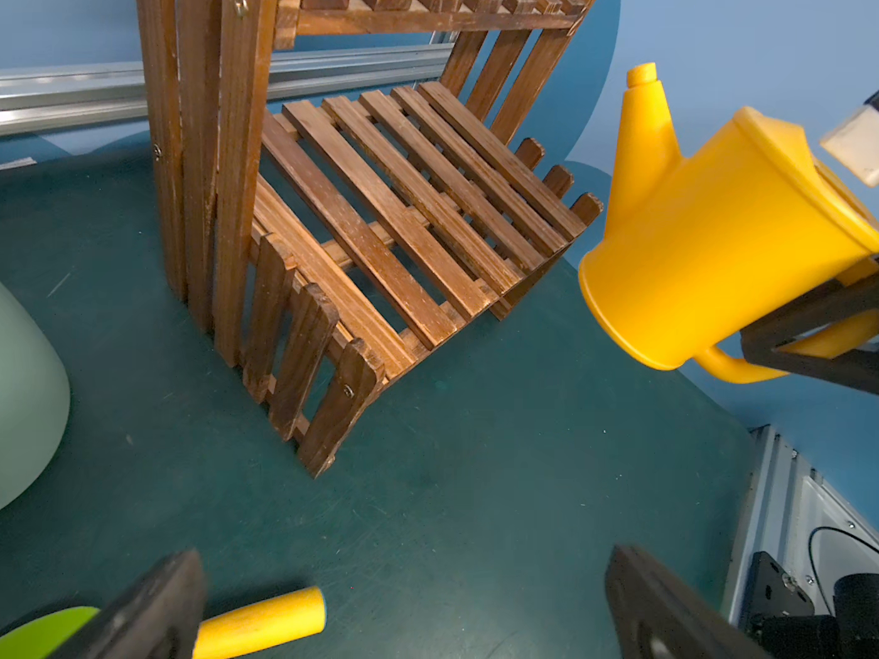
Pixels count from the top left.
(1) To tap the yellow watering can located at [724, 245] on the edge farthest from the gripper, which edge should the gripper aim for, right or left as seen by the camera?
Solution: right
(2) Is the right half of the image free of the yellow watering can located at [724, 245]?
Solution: no
